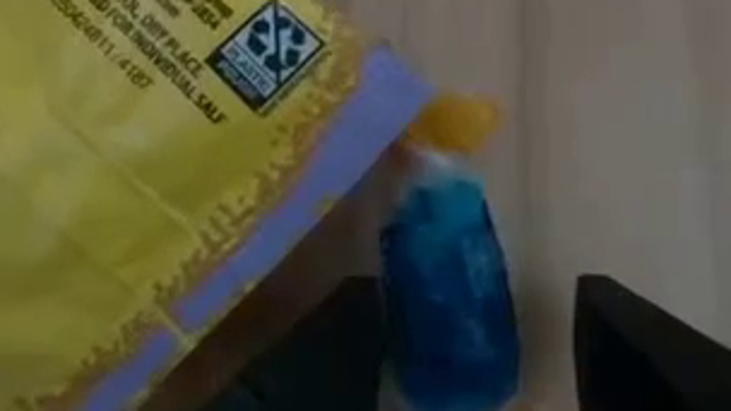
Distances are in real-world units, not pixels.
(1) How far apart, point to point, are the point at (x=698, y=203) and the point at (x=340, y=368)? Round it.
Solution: about 7 cm
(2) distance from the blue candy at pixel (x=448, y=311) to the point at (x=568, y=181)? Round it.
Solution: about 3 cm
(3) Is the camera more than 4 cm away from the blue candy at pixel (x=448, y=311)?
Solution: yes
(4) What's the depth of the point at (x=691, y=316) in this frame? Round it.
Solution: about 12 cm
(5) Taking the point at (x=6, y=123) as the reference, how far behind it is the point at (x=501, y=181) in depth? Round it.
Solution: about 2 cm
